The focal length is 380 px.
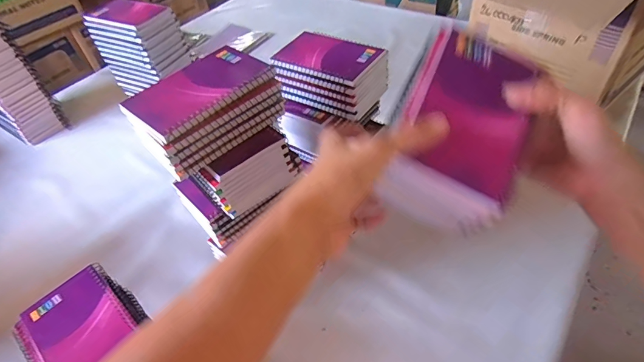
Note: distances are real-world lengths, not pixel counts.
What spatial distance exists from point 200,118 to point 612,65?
0.661 meters

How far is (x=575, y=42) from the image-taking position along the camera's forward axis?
2.115 ft

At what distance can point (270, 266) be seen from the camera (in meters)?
0.203

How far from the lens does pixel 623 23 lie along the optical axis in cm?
57.4

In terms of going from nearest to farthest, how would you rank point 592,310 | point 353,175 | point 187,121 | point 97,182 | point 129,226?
point 353,175
point 187,121
point 129,226
point 97,182
point 592,310

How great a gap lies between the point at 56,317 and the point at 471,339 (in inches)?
19.11

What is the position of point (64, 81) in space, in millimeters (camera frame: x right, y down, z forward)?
(-994, -386, 1486)

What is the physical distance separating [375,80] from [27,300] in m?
0.628

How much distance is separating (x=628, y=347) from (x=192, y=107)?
123.6 centimetres

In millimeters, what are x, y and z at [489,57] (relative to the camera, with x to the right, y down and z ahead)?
(131, -97, 301)

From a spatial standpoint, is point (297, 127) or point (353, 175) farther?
point (297, 127)

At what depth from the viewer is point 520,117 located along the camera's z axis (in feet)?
0.929

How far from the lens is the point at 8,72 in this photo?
76.1 cm

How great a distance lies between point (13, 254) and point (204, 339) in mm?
682

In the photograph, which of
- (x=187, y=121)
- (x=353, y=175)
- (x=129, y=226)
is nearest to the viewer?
(x=353, y=175)

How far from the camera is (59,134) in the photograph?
88.9cm

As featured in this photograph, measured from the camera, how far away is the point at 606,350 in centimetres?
103.0

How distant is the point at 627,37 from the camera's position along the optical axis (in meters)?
0.585

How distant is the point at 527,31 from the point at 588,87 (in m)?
0.151

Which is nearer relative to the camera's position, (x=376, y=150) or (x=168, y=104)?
(x=376, y=150)

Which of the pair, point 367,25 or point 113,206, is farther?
point 367,25

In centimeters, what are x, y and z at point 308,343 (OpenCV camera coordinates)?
(-1.8, 22.1, 52.2)

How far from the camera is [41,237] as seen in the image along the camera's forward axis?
686 millimetres
